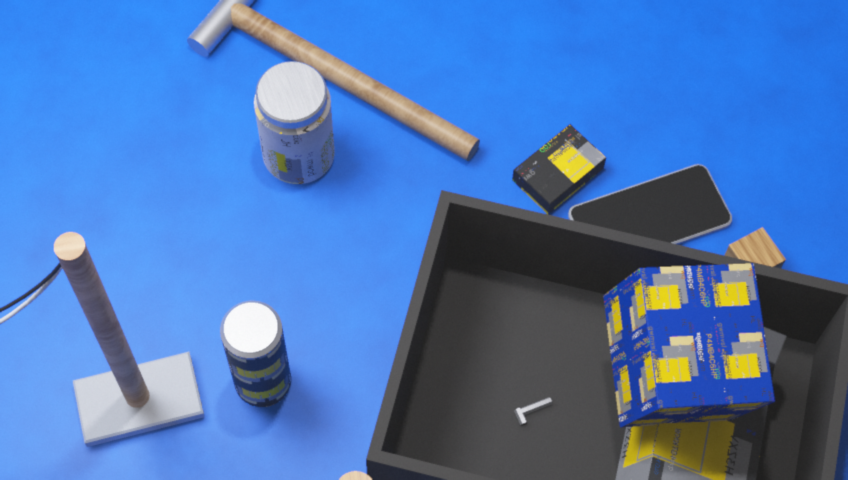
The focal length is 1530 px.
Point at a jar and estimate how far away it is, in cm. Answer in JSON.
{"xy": [294, 122], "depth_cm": 140.7}
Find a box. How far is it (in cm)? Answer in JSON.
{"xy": [688, 345], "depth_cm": 124.6}
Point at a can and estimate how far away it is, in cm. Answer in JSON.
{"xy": [256, 353], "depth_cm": 129.8}
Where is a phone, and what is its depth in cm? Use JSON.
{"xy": [661, 207], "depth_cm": 150.3}
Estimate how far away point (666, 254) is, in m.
1.362
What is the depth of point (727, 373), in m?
1.246
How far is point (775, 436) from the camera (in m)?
1.409
